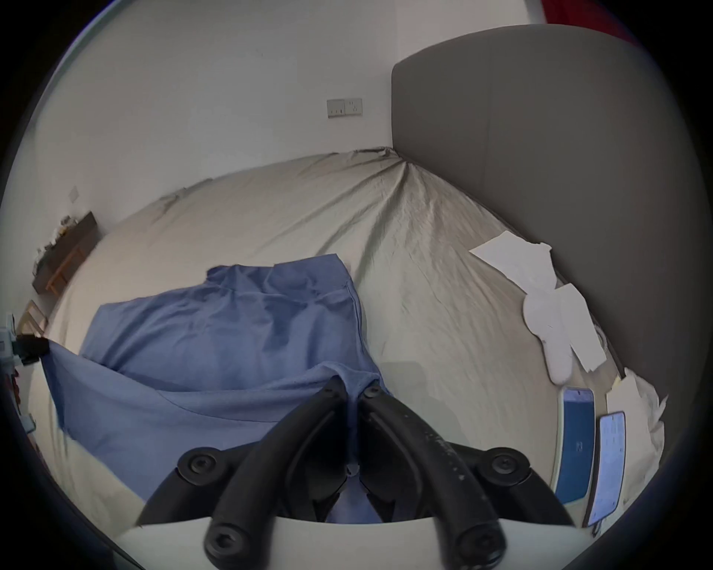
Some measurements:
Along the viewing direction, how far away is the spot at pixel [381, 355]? The spot at pixel [381, 355] is at a depth of 0.210 meters.
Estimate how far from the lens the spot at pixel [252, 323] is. The spot at pixel [252, 323] is at a depth of 0.231 meters.
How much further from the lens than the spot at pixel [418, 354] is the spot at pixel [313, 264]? The distance from the camera to the spot at pixel [313, 264] exceeds that to the spot at pixel [418, 354] by 0.090 meters.
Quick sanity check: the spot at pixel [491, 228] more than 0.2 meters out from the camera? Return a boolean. true
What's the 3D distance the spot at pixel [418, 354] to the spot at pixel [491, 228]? The actual distance between the spot at pixel [418, 354] and the spot at pixel [491, 228] is close to 0.351 meters.
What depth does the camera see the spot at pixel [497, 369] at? The spot at pixel [497, 369] sits 0.185 meters from the camera.
